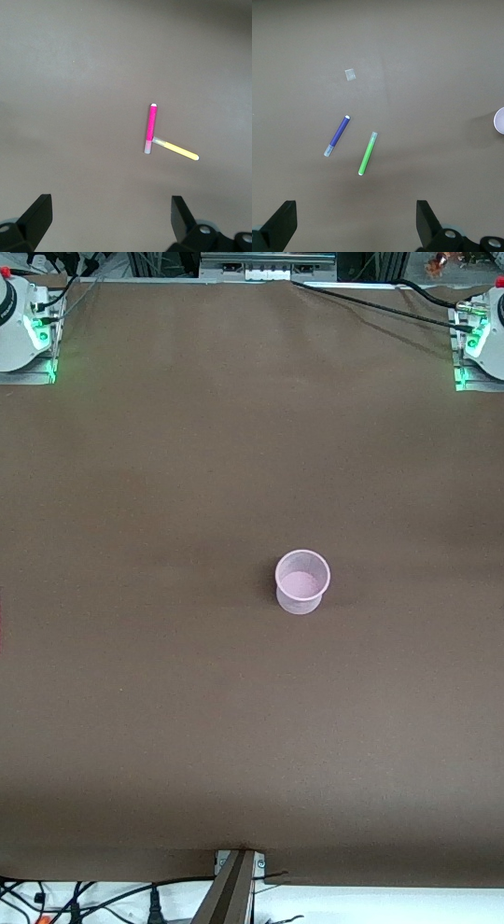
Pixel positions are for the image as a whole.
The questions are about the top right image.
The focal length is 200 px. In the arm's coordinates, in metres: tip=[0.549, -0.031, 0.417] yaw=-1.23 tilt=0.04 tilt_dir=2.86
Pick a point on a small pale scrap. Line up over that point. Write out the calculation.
Small pale scrap: at (350, 75)
Spot straight below the gripper: (369, 132)
Offset right in the picture ≈ -0.049 m
Offset up in the picture ≈ 0.159 m
Picture right, in the arm's axes = (cos(yaw), sin(yaw)) = (cos(-1.23), sin(-1.23)) = (0.334, -0.942)
Picture up, in the arm's axes = (-sin(yaw), cos(yaw)) = (0.942, 0.334)
Move = offset right × picture right + offset up × picture up = -0.049 × (0.334, -0.942) + 0.159 × (0.942, 0.334) = (0.133, 0.099) m
Goal = tip + move = (0.549, -0.031) + (0.133, 0.099) = (0.682, 0.068) m
Length of the move = √(0.133² + 0.099²) = 0.166 m
Lined up before moving (within 0.02 m)? 0.166 ≥ 0.02, so no
